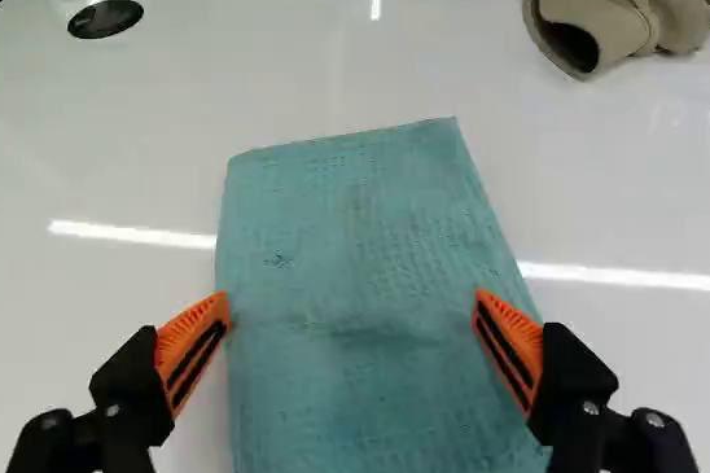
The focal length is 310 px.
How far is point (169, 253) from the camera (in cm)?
22.0
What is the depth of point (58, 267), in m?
0.21
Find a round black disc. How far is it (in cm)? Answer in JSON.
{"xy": [100, 20], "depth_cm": 37.2}
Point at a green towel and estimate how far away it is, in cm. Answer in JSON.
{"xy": [371, 411], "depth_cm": 15.6}
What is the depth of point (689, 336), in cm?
18.8
